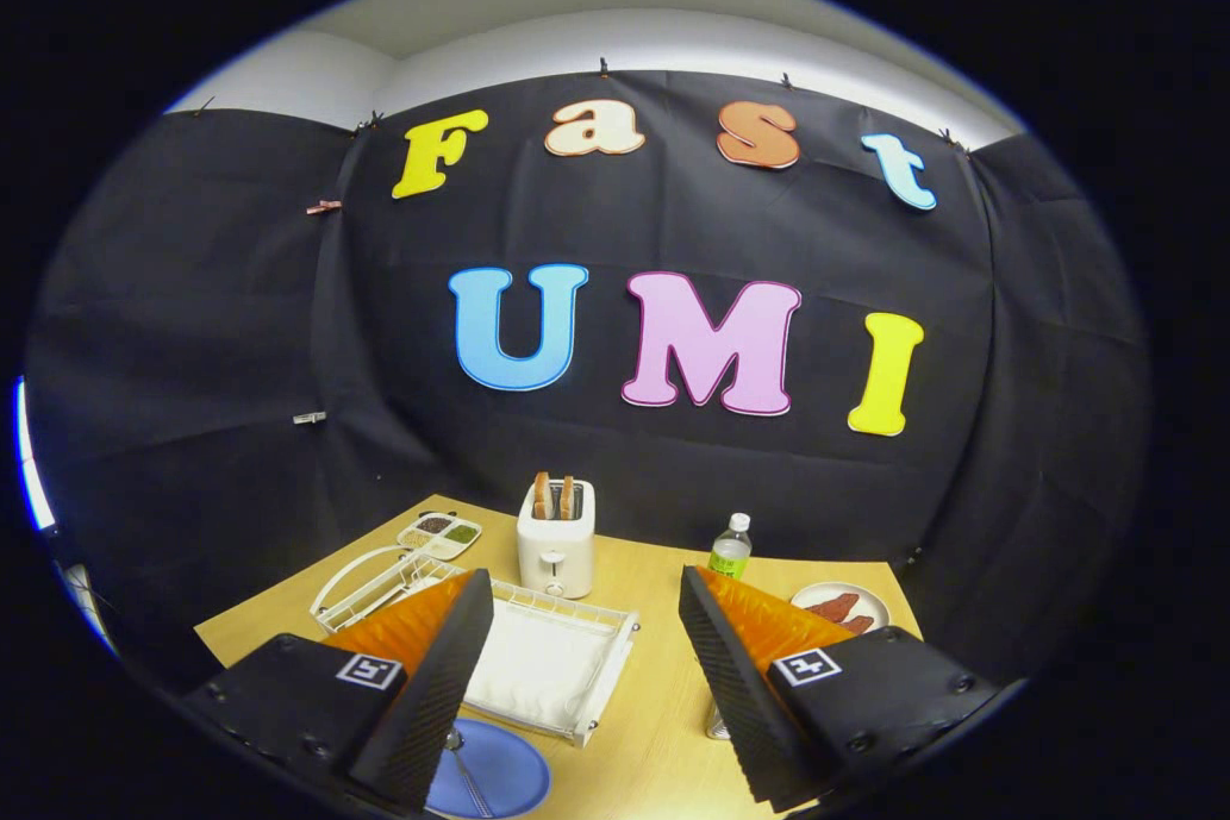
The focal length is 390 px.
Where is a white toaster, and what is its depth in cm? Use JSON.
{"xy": [553, 539], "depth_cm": 53.0}
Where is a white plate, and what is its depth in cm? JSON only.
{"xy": [817, 593], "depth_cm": 52.9}
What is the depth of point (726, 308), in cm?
69.0
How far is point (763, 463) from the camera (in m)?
0.74
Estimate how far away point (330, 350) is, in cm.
86.6
